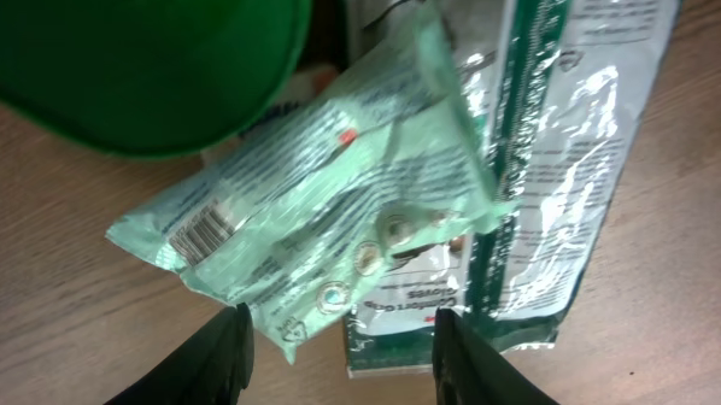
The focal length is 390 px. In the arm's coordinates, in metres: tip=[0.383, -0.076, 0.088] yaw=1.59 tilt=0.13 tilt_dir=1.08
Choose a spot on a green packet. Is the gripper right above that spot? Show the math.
Green packet: at (288, 248)
Spot straight below the gripper: (317, 232)
Error right in the image ≈ -0.009 m
Error up in the image ≈ -0.007 m
Image right, in the arm's axes = (cos(yaw), sin(yaw)) = (cos(1.59), sin(1.59)) = (-0.019, 1.000)
Image up, in the arm's axes = (-sin(yaw), cos(yaw)) = (-1.000, -0.019)
Move = error right × image right + error up × image up = -0.009 × (-0.019, 1.000) + (-0.007) × (-1.000, -0.019) = (0.007, -0.009) m
New position = tip + move = (0.383, -0.076) + (0.007, -0.009) = (0.390, -0.085) m
Length of the move = √(0.007² + (-0.009)²) = 0.011 m
Lined up (within 0.02 m)? 0.011 < 0.02, so yes
